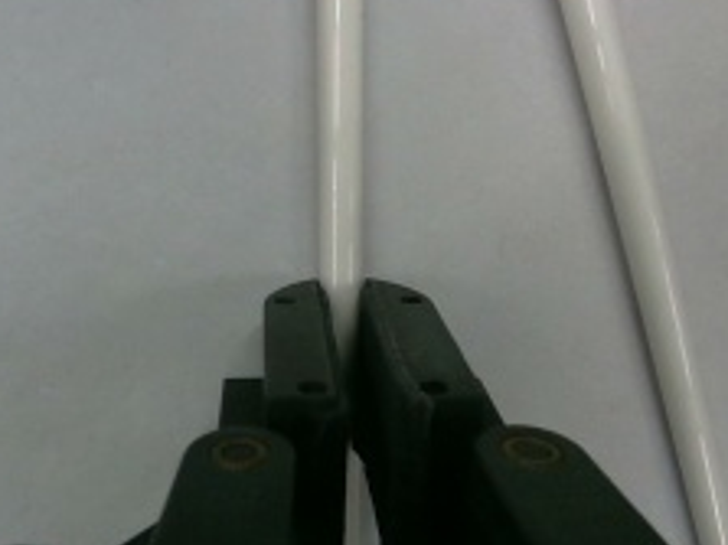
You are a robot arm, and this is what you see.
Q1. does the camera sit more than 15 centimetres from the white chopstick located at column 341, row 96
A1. No

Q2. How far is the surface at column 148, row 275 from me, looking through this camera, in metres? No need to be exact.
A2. 0.11 metres

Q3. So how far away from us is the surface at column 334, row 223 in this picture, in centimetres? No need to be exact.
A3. 11 centimetres

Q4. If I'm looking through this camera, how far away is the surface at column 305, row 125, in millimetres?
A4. 108 millimetres

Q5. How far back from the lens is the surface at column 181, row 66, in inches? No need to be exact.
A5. 4 inches

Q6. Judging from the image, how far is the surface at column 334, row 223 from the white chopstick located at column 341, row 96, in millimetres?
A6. 19 millimetres

